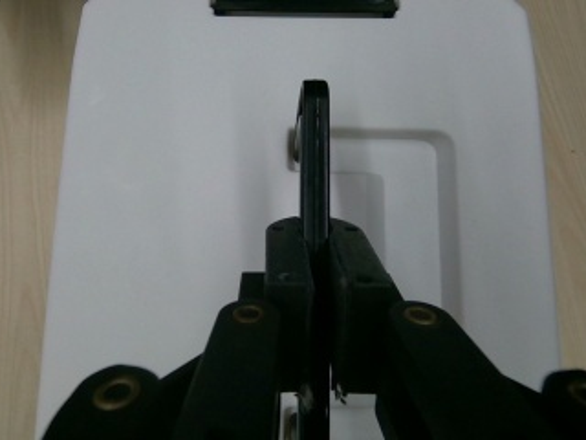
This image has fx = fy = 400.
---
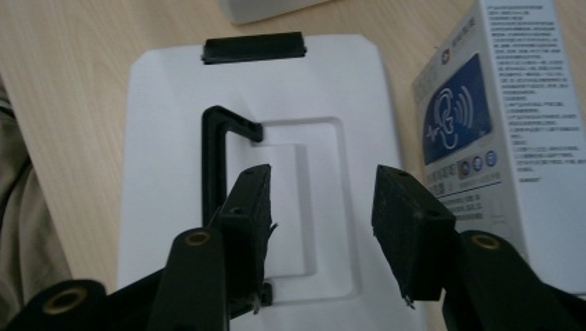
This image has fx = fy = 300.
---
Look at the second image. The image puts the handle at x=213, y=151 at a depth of 0.146 metres.
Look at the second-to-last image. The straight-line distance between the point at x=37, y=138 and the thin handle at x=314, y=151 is 0.304 metres.
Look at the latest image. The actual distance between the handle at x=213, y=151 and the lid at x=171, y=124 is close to 0.063 metres.
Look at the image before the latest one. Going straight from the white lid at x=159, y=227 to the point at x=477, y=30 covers 0.120 metres.
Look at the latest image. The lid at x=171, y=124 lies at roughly 0.192 metres from the camera.
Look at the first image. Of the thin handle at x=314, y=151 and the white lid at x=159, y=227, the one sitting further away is the white lid.
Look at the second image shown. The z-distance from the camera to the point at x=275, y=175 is 0.185 metres.
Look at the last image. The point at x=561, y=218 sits 0.119 metres from the camera.
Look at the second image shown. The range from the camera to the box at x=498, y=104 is 0.131 metres.
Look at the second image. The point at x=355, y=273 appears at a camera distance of 0.177 metres.
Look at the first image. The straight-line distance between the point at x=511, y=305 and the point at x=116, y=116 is 0.134 metres.
